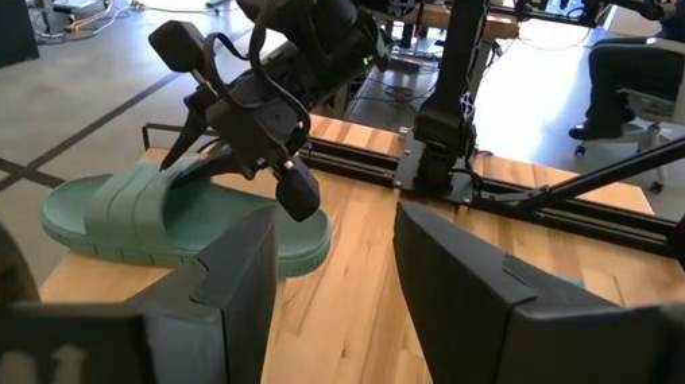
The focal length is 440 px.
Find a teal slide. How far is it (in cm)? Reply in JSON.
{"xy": [127, 220], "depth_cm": 37.0}
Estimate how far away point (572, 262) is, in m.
0.64
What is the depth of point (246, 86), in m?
0.33
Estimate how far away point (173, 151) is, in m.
0.38
